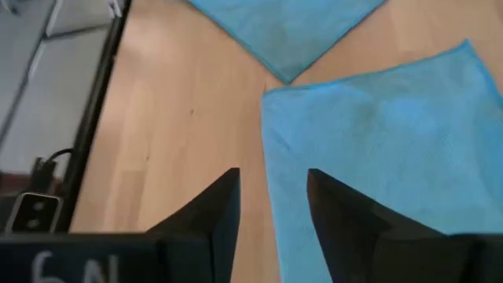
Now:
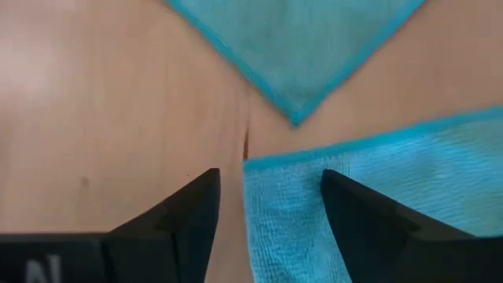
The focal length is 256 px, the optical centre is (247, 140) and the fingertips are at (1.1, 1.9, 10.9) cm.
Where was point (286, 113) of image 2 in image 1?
[282, 81]
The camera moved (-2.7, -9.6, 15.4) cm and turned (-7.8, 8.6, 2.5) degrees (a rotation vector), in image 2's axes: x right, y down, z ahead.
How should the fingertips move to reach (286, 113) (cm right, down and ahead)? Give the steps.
In image 1: (282, 81)
Lens distortion: small
Corrected for the turn = (282, 81) rotated by (7.8, -8.6, -2.5) degrees = (240, 43)
Disparity in y = 43 - 113 = -70 px
Pixels from centre = 43 - 140 = -97 px
Depth = (focal length * move down - pixels from centre * move ahead) / disparity = (256 * (-9.6) - (-97) * 15.4) / (-70) = (-2457.6 - (-1493.8)) / (-70) = -963.8 / (-70) = 13.8 cm
Right of the camera = (x - centre x) * depth / focal length = (286 - 247) * 13.8 / 256 = 2.1 cm
Down from the camera = (y - centre y) * depth / focal length = (113 - 140) * 13.8 / 256 = -1.5 cm
Offset = (right, down, depth) - fingertips = (2.1, -1.5, 13.8) - (1.1, 1.9, 10.9) = (1.0, -3.4, 2.9) cm
Would closing now pinch that exact spot? no
